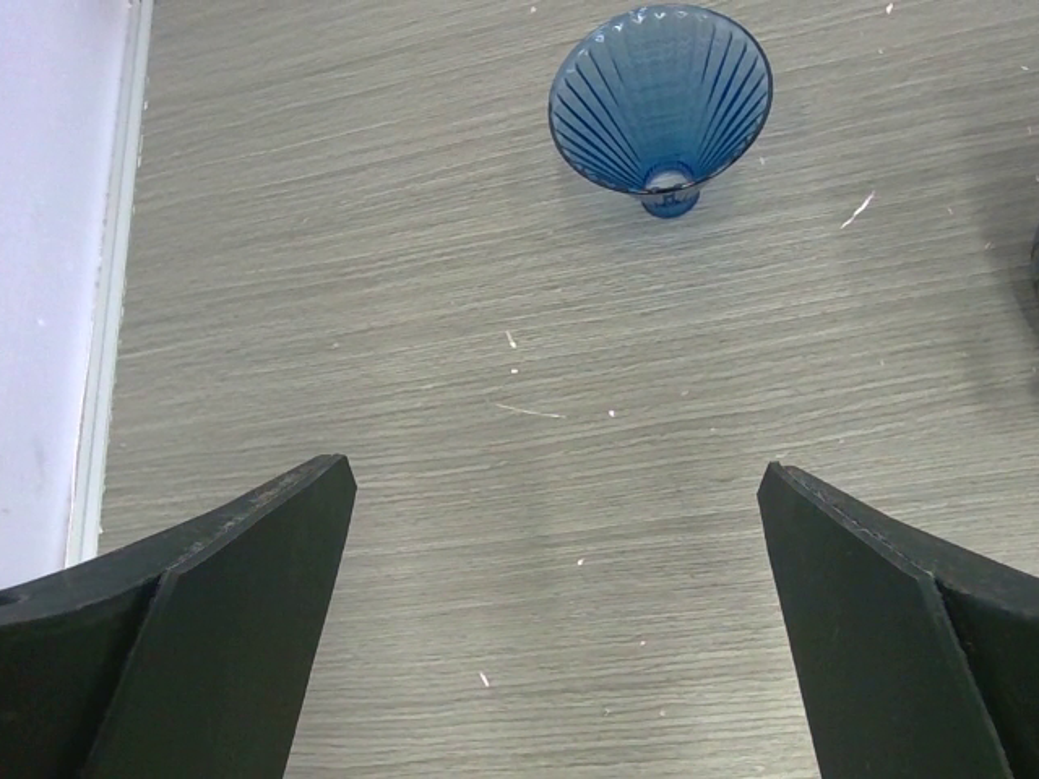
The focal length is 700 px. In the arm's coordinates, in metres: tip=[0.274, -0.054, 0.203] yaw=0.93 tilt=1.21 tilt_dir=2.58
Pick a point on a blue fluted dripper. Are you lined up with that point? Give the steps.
Blue fluted dripper: at (661, 96)
Where the gripper would land, going straight down: (635, 564)
Offset right in the image ≈ 0.025 m
Offset up in the image ≈ 0.213 m
Image right, in the arm's axes = (cos(yaw), sin(yaw)) = (cos(0.93), sin(0.93)) = (0.598, 0.802)
Image up, in the arm's axes = (-sin(yaw), cos(yaw)) = (-0.802, 0.598)
Move = offset right × image right + offset up × image up = 0.025 × (0.598, 0.802) + 0.213 × (-0.802, 0.598) = (-0.156, 0.147) m
Target = tip + move = (0.274, -0.054) + (-0.156, 0.147) = (0.118, 0.093) m
Distance to move = √((-0.156)² + 0.147²) = 0.214 m
Lined up (within 0.02 m)? 0.214 ≥ 0.02, so no
